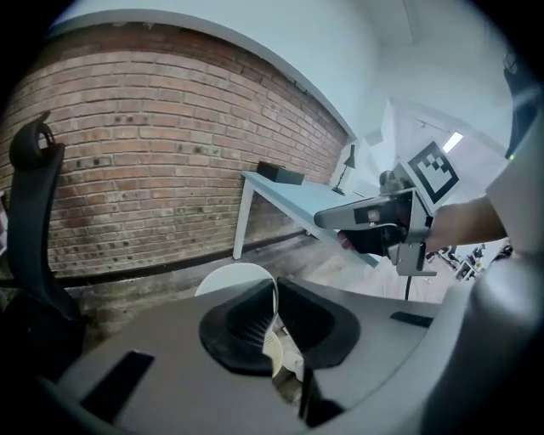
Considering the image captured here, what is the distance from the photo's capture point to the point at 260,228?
1172mm

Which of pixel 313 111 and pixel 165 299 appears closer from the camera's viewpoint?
pixel 165 299

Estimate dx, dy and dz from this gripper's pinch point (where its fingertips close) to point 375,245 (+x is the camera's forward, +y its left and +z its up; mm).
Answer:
(48, -143, 9)

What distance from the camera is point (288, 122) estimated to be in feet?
2.571

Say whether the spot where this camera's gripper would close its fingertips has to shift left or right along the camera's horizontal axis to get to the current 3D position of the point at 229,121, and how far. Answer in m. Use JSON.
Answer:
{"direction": "left", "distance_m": 0.240}

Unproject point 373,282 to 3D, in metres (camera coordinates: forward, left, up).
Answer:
(1.226, -1.228, -0.823)

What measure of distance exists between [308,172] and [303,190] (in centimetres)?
54.9

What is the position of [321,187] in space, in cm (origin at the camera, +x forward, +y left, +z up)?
(111.8, -44.6, 25.6)

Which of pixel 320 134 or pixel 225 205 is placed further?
pixel 320 134

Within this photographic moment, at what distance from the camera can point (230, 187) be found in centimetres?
78.5

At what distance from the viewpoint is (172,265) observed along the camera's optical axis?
75.4 cm

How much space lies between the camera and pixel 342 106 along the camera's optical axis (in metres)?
0.813

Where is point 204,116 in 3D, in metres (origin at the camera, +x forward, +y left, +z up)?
(0.490, 0.332, 0.480)

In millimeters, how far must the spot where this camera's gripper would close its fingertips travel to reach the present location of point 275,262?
1156

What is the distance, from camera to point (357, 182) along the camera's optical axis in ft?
6.158

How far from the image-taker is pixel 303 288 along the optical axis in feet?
0.278

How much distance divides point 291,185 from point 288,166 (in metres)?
0.305

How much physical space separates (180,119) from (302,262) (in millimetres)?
1469

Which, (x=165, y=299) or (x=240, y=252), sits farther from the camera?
(x=240, y=252)

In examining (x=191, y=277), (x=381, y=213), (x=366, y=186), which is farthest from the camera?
(x=366, y=186)

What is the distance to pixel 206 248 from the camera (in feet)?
2.960

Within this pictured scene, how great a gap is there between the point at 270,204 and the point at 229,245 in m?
0.501

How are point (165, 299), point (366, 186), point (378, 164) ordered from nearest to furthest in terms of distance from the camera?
point (165, 299) < point (366, 186) < point (378, 164)

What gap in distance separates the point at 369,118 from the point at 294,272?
6.114 ft

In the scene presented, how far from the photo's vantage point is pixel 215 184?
715 millimetres

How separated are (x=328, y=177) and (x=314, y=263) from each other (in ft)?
3.415

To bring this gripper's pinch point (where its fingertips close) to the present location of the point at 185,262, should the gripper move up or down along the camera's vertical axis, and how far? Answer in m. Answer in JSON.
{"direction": "down", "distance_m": 0.294}
